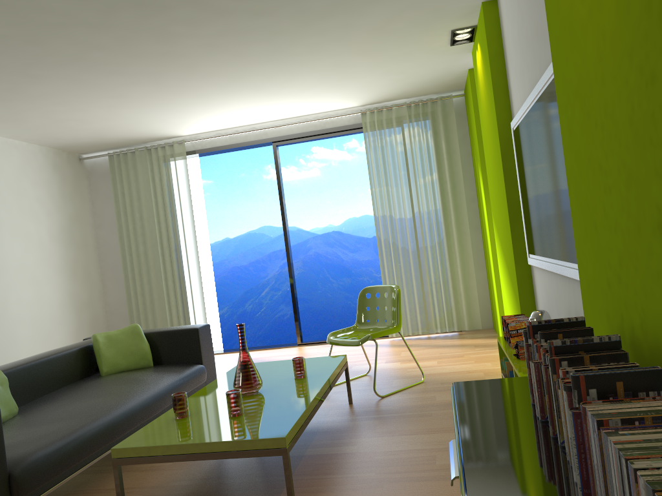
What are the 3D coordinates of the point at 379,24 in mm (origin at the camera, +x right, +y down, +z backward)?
(340, -1582, -4048)

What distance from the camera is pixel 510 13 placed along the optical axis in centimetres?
344

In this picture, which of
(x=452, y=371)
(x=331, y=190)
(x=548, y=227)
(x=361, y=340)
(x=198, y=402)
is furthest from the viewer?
(x=331, y=190)

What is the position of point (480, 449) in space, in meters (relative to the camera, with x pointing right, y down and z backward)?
(0.36, 0.49, -1.39)

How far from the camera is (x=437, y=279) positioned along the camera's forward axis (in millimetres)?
6317

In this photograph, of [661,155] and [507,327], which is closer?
[661,155]

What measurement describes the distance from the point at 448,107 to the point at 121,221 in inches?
162

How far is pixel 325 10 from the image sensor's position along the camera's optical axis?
12.1 ft

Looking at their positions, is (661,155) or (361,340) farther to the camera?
(361,340)

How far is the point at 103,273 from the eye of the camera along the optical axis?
7173mm

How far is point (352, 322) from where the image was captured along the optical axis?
12882 millimetres

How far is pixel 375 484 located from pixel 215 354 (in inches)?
180

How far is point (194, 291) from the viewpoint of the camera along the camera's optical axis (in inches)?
268

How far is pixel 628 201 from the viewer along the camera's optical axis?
148cm

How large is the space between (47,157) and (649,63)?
652cm

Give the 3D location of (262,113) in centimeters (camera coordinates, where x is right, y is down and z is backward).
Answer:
(-74, -145, -616)

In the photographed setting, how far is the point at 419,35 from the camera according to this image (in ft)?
14.3

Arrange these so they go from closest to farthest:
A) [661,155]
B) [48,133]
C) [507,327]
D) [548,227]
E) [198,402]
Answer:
[661,155]
[548,227]
[198,402]
[507,327]
[48,133]

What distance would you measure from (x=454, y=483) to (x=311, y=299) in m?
10.4

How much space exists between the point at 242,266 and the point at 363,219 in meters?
2.89

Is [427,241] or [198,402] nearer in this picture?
[198,402]

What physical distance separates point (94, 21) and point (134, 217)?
12.4ft

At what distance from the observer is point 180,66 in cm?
439
